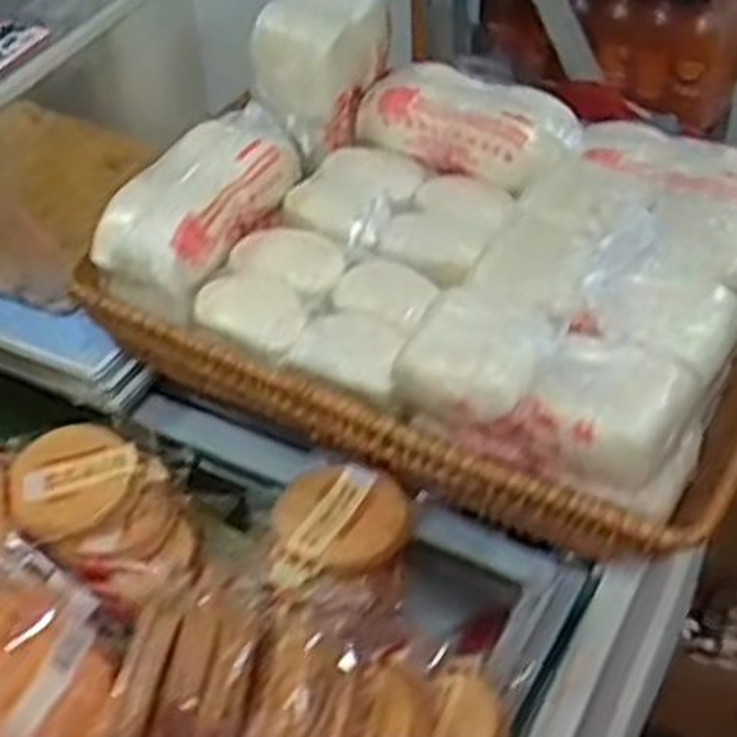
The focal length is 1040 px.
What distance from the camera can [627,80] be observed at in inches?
51.35

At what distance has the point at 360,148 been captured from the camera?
770 mm

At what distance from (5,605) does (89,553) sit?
0.199ft

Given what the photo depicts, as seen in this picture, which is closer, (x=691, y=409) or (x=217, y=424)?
(x=691, y=409)

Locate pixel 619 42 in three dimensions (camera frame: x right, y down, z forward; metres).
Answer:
(0.303, -0.393, 1.260)

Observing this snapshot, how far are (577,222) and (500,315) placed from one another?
0.318 ft

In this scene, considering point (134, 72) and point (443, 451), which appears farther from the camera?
point (134, 72)

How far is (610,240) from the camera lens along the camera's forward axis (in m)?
0.617

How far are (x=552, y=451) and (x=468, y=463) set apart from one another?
0.048 meters

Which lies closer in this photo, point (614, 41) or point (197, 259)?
point (197, 259)

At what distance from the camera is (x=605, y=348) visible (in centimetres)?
56.5

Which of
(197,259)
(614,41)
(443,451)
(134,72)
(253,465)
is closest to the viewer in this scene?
(443,451)

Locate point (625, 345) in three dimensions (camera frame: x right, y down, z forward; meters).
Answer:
(0.140, -0.013, 0.567)

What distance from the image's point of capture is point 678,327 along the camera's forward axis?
57.5 cm

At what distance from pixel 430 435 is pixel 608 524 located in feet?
0.357

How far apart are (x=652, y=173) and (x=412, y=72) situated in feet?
0.739

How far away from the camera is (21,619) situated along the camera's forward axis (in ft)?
1.913

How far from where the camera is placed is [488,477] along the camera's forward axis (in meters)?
0.580

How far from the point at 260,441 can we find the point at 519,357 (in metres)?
0.241

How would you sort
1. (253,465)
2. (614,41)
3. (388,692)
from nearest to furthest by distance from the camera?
(388,692), (253,465), (614,41)

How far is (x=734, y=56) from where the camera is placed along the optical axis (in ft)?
3.726

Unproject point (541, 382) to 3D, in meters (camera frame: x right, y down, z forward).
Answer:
(0.092, 0.007, 0.551)

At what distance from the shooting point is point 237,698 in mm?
525
